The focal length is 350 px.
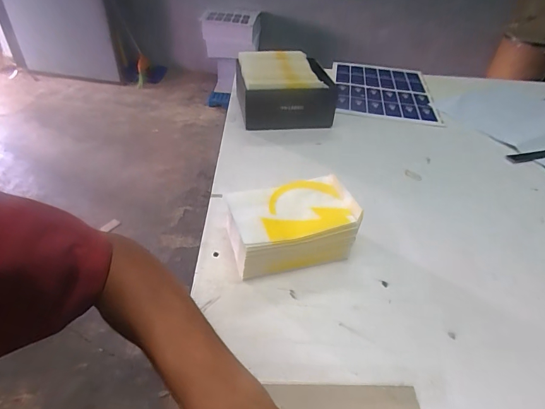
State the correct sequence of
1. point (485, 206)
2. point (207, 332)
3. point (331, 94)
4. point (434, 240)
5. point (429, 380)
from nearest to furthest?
point (207, 332), point (429, 380), point (434, 240), point (485, 206), point (331, 94)

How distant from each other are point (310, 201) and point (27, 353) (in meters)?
1.134

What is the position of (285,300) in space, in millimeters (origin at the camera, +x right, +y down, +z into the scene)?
(18, 139, 513)

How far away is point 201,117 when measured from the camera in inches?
104.06

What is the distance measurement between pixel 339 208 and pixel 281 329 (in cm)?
20.2

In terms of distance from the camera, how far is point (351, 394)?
42.1 centimetres

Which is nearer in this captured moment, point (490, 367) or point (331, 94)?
point (490, 367)

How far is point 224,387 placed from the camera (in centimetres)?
26.3

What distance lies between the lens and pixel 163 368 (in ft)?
0.900

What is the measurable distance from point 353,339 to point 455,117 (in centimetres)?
76.8

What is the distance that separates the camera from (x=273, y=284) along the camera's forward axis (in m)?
0.534

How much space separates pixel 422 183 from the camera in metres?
0.766

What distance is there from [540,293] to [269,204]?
0.439m

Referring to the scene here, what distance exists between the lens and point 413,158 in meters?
0.814

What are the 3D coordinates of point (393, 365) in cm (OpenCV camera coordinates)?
(15.4, 20.5, 45.1)

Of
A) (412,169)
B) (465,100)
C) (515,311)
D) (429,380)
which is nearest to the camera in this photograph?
(429,380)

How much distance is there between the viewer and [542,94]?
1.109 metres

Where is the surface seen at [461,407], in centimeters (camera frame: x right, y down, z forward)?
(22.5, 24.1, 41.9)

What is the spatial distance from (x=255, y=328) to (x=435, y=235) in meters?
0.372

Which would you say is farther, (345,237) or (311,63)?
(311,63)

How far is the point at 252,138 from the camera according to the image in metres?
0.881

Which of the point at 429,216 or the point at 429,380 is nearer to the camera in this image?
the point at 429,380

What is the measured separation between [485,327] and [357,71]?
2.980 feet
